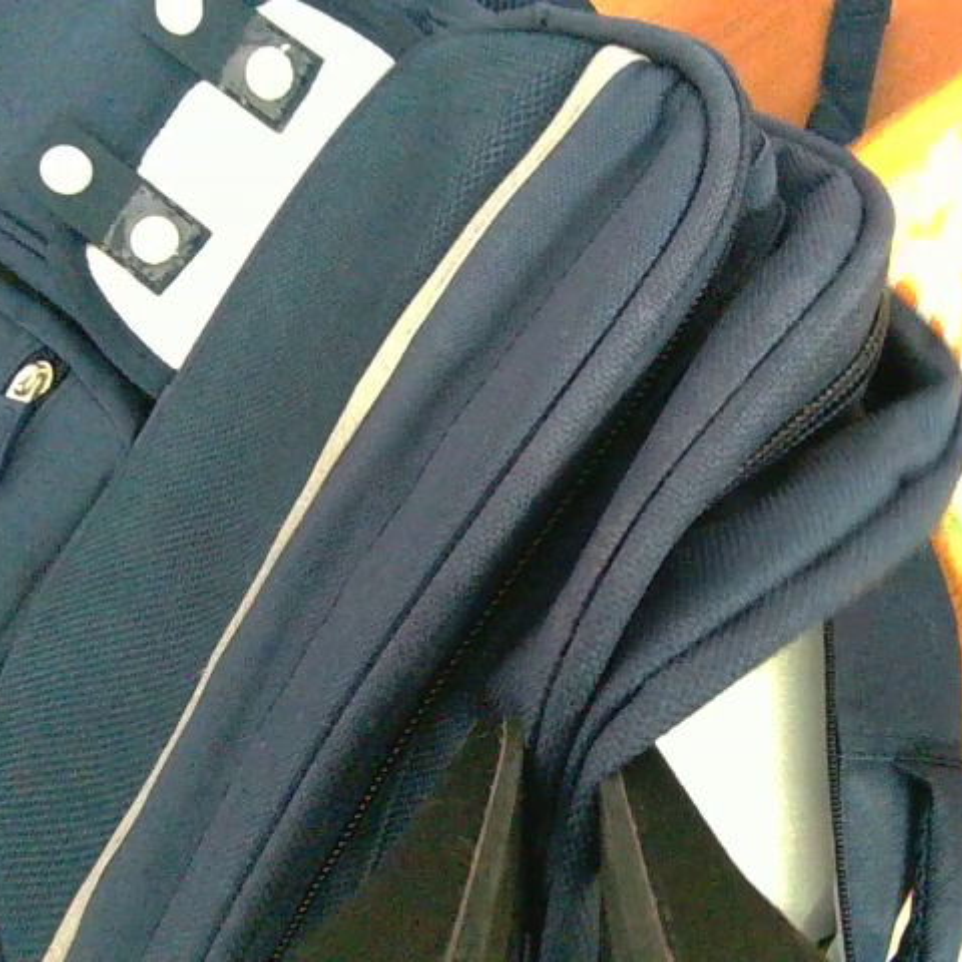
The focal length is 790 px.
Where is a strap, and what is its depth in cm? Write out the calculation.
Pixel: (858, 59)
Edges: (825, 63), (872, 74)
Size in pixels = √((872 − 825)² + (74 − 63)²) = 48 px
True size ≈ 2.0 cm
Distance = focal length × true size / size in pixels = 790 × 2.0 / 48 = 32.9 cm
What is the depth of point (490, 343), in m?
0.095
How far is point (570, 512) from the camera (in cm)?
8.9
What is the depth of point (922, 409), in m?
0.094
